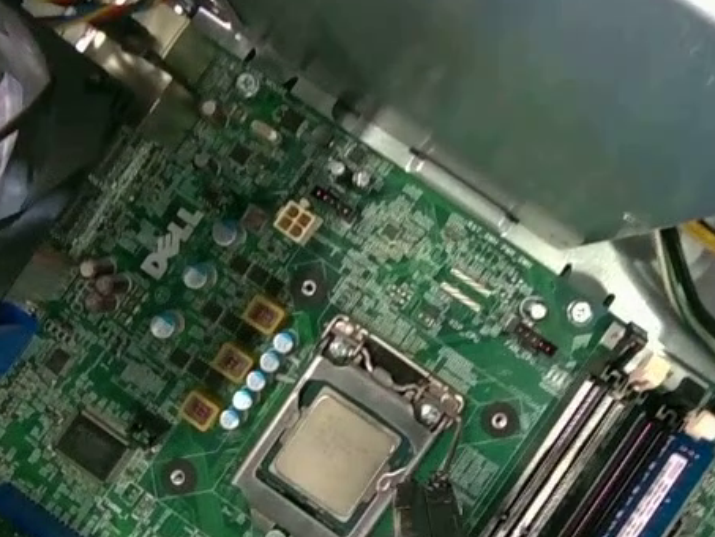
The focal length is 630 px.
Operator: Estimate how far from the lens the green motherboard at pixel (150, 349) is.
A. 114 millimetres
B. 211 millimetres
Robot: B. 211 millimetres
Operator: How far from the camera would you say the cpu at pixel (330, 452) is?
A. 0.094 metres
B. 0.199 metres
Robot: B. 0.199 metres
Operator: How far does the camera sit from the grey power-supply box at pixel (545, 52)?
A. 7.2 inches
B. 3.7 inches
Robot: B. 3.7 inches
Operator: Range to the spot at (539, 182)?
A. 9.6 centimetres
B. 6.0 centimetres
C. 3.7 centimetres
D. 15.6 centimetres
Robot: D. 15.6 centimetres
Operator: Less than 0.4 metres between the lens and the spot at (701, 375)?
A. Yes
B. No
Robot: A. Yes
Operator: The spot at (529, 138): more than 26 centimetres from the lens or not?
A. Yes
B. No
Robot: B. No
